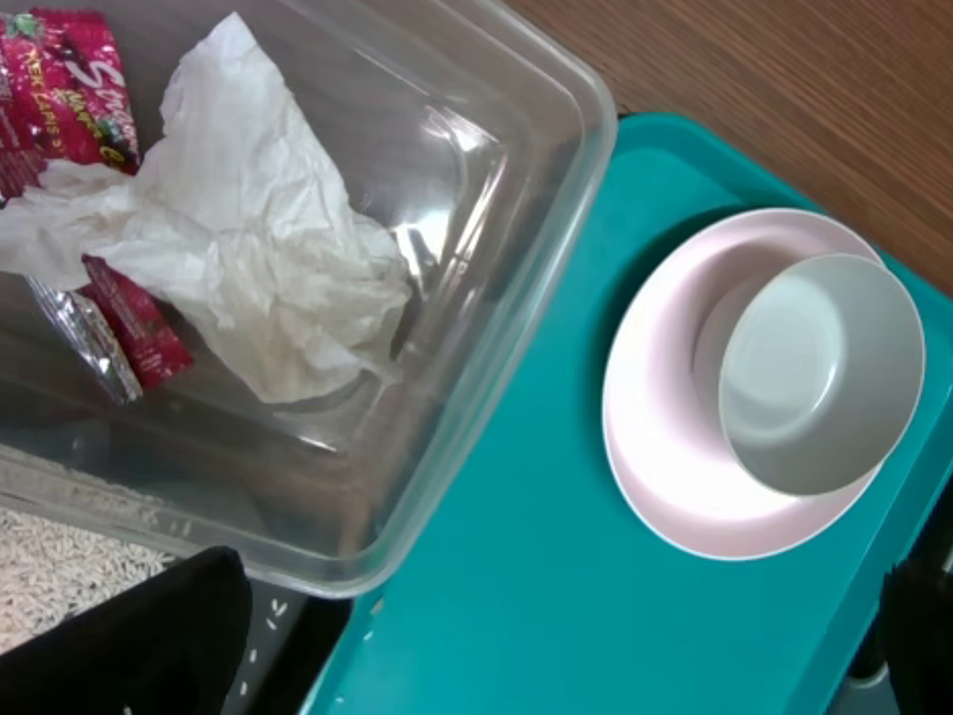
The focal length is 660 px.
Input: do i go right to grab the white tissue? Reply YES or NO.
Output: NO
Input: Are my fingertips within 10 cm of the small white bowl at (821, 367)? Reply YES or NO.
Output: NO
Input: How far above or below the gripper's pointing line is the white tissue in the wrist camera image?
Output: Moving 0.6 cm up aligns it.
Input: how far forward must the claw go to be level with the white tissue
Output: I'd say 16.5 cm.
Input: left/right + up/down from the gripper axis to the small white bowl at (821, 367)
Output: The gripper should go 14.2 cm right and 9.9 cm down.
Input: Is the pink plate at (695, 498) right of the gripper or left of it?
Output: Right.
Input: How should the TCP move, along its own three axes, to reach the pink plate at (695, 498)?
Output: In the end effector's own frame, reaching the pink plate at (695, 498) takes a move of 6.9 cm right, 15.7 cm down and 21.6 cm forward.
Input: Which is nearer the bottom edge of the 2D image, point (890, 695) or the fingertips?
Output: Point (890, 695) is nearer the bottom of the 2D image than the fingertips.
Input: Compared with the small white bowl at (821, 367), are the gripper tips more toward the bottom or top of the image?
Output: The gripper tips are nearer the bottom of the image than the small white bowl at (821, 367).
